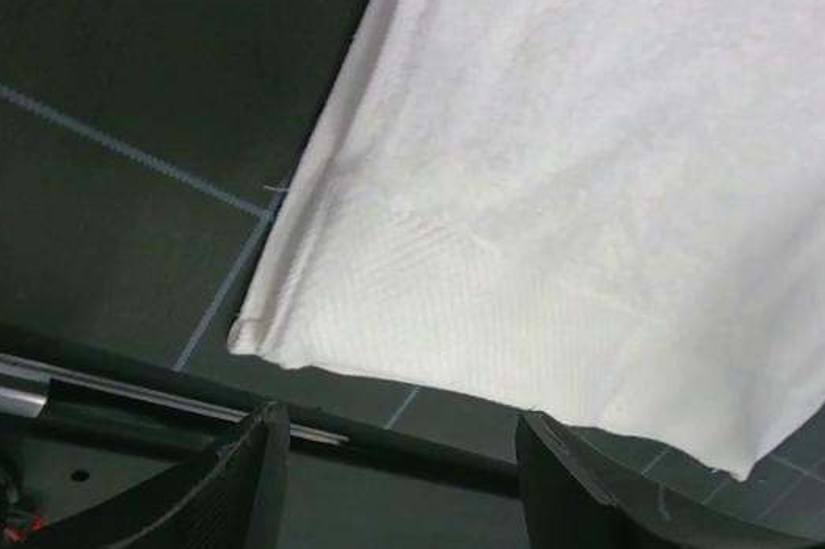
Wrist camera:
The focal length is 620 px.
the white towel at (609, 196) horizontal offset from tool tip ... 8 centimetres to the right.
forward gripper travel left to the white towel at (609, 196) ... 12 centimetres.
